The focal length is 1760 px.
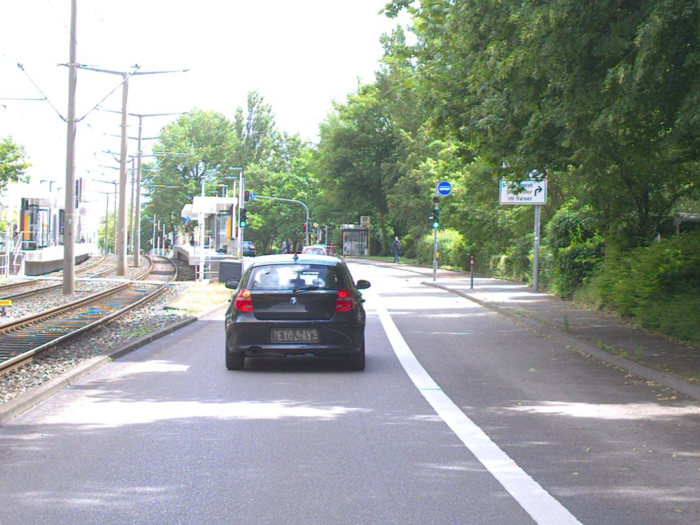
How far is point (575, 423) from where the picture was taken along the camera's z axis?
15554 mm

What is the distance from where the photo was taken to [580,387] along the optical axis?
19.5 m

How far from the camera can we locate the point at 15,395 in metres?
17.2

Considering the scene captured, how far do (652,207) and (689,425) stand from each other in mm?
22415

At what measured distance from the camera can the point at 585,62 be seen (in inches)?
955

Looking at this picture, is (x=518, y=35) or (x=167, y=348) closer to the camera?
(x=518, y=35)

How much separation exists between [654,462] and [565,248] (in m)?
41.7

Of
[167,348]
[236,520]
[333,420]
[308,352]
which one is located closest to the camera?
[236,520]

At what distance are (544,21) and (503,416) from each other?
5.67m

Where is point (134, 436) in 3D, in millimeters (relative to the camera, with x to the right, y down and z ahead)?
(-1719, 1381, 14045)

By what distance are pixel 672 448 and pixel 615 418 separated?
2394 mm

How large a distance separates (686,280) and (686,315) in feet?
10.4

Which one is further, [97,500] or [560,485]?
[560,485]

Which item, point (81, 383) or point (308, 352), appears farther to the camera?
point (308, 352)

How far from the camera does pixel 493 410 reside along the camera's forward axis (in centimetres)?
1663

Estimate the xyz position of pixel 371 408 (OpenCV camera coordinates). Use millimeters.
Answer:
(207, 1379, 16771)

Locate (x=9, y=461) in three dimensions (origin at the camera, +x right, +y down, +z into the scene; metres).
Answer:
(-2.43, 1.41, 12.55)

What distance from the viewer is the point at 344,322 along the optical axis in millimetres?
20551

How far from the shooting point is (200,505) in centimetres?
1037

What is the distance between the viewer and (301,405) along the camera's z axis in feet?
55.6

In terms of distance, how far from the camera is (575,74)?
2097cm

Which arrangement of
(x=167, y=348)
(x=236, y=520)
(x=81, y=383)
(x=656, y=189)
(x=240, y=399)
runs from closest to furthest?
(x=236, y=520), (x=240, y=399), (x=81, y=383), (x=167, y=348), (x=656, y=189)

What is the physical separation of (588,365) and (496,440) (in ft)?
29.8
